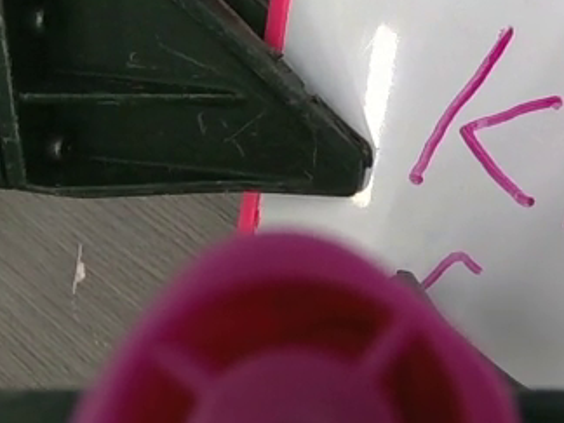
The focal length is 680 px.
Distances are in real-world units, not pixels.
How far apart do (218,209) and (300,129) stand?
0.158 m

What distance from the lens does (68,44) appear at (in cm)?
16.0

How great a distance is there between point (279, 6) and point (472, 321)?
3.63 inches

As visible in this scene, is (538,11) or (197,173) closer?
(538,11)

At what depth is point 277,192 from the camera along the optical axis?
0.171 meters

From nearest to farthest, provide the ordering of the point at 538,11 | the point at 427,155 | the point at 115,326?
the point at 538,11 < the point at 427,155 < the point at 115,326

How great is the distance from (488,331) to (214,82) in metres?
0.088

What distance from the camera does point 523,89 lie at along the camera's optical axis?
14.5 cm

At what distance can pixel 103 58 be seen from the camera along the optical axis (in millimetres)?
161

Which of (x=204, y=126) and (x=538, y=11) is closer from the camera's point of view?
(x=538, y=11)

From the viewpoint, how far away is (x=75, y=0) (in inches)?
6.09

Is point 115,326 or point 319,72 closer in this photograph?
point 319,72

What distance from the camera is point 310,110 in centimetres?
16.2

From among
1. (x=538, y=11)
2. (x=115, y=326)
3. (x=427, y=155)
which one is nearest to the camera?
(x=538, y=11)

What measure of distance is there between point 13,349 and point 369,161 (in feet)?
0.774

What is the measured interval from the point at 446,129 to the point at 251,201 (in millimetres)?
61

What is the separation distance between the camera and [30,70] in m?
0.155

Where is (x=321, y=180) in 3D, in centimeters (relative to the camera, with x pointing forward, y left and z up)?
(16.9, -1.0, 0.8)

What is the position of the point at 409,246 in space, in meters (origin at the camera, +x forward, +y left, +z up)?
(0.169, -0.032, -0.009)

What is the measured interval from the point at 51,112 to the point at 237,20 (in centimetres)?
4.7

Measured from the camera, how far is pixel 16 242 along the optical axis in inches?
13.91

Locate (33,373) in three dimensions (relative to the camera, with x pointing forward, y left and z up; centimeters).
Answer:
(32.9, 11.2, -7.4)

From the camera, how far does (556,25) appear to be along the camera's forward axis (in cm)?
13.8
